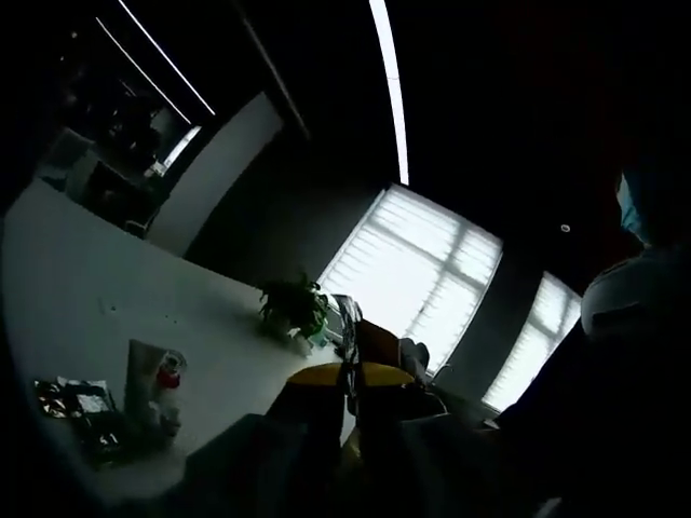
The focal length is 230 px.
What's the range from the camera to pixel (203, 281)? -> 101 centimeters
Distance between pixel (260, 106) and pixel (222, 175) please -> 107 centimeters
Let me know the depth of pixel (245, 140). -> 252 centimeters
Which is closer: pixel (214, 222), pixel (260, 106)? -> pixel (260, 106)
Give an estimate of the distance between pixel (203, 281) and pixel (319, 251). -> 185 centimeters
